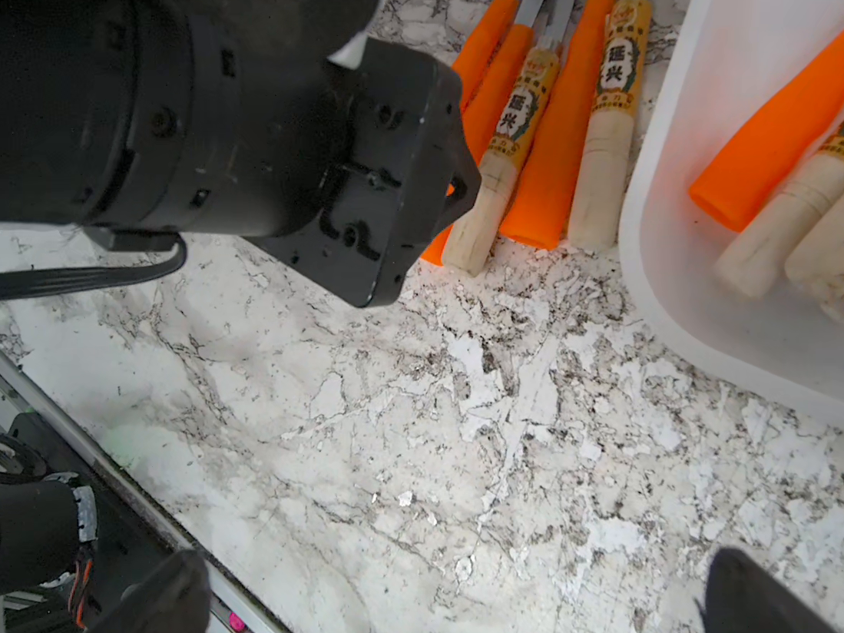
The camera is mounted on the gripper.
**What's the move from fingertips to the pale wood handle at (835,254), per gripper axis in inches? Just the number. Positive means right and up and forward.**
6, 0, 5

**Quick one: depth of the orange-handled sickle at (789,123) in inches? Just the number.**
10

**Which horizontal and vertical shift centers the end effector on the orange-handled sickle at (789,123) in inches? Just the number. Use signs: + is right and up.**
6, 2

